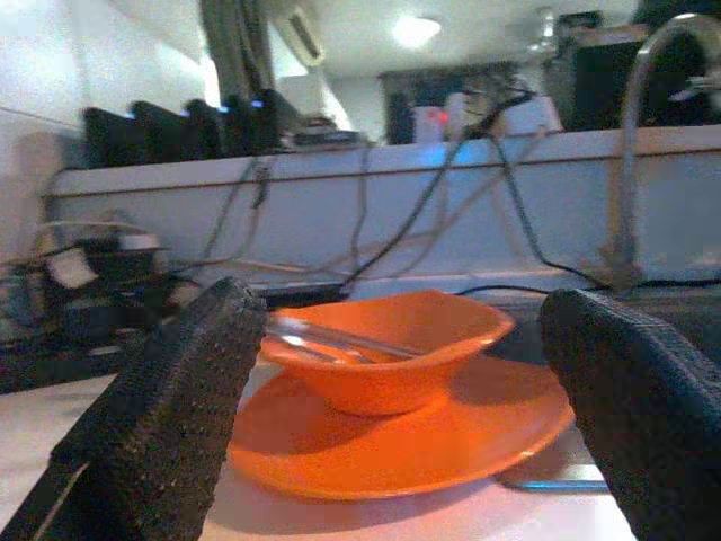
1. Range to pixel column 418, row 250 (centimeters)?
71.5
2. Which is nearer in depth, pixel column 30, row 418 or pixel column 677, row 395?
pixel column 677, row 395
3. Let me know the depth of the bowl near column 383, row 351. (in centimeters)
37.9
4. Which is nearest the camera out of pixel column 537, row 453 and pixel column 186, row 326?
pixel column 186, row 326
